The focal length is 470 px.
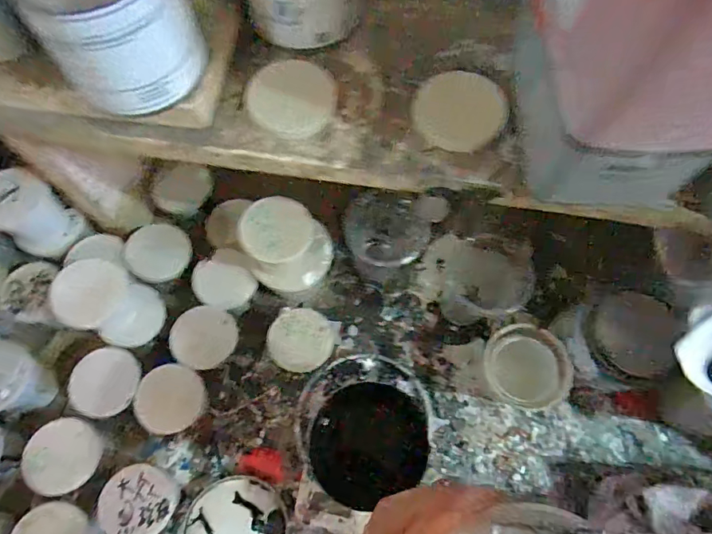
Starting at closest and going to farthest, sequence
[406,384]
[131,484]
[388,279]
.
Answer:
[131,484] < [406,384] < [388,279]

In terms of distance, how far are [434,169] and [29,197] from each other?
44.4 cm

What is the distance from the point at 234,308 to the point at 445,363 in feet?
0.894

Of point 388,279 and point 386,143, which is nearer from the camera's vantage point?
point 386,143

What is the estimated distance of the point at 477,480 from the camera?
55.5 cm

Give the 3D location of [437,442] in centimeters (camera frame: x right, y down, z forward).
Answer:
(9.7, 21.1, 56.1)

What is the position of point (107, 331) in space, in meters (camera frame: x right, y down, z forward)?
(-0.268, 0.070, 0.496)

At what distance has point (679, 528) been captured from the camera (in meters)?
0.475

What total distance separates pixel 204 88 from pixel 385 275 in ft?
1.094

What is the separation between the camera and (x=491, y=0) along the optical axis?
0.395 meters

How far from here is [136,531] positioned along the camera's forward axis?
451mm

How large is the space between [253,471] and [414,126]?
419mm

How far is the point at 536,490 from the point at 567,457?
0.181 feet

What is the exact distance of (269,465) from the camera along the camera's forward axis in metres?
0.542

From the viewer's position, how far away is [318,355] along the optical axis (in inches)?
21.13

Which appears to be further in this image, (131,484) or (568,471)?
(568,471)

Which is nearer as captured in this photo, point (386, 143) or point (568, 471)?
point (386, 143)

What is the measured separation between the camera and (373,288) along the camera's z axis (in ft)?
2.030

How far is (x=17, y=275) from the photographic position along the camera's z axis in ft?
1.752

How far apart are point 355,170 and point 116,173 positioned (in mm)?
303

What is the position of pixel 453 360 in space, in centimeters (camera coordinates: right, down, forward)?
(12.4, 12.0, 60.1)

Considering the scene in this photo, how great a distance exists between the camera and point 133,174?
535 mm

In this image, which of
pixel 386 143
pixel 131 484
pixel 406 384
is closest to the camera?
pixel 386 143
